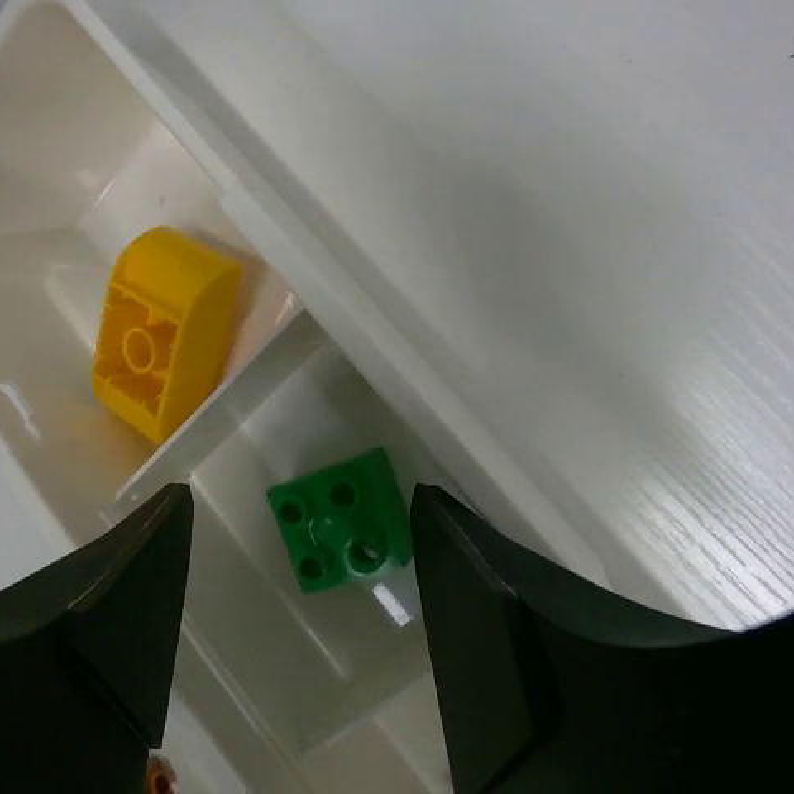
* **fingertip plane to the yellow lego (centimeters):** 6
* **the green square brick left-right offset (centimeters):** right 1
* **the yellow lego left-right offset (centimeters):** left 4
